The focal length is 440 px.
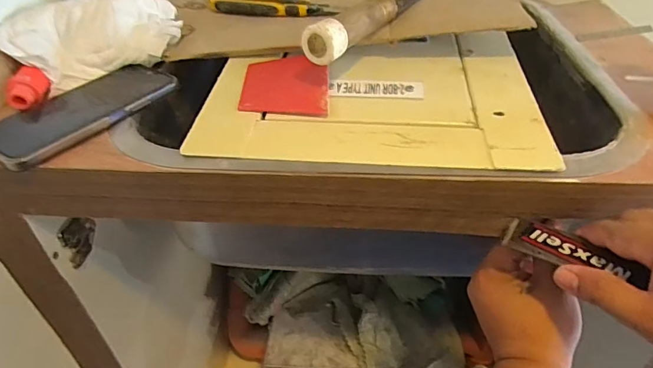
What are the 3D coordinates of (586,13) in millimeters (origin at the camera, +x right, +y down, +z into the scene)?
(345, -226, 589)

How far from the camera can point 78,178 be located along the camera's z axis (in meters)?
0.361

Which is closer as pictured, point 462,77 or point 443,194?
point 443,194

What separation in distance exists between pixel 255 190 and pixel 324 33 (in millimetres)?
143

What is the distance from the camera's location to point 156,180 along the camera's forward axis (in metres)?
0.354

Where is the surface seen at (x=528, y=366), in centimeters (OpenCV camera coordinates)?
(14.6, 13.2, 32.1)

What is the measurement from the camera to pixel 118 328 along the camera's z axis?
0.553 m

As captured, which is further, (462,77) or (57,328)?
(57,328)

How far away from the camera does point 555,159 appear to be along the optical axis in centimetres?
33.9

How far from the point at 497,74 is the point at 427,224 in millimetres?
180

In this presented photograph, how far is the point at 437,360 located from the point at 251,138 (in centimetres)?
56.6

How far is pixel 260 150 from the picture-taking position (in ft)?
1.177

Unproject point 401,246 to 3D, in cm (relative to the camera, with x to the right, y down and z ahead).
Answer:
(7.4, 6.2, 43.6)

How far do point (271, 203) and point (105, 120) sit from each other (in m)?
0.170

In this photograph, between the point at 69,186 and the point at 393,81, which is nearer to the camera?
the point at 69,186

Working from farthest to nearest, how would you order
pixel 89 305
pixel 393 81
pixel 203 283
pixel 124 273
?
1. pixel 203 283
2. pixel 124 273
3. pixel 89 305
4. pixel 393 81

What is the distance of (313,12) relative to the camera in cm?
50.5

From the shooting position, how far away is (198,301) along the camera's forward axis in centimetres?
84.6

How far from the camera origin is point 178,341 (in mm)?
758

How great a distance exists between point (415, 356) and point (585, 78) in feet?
1.697

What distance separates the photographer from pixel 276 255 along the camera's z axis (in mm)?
457

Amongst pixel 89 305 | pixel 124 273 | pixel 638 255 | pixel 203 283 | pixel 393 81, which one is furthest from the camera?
pixel 203 283

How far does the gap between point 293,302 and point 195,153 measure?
55.5 centimetres
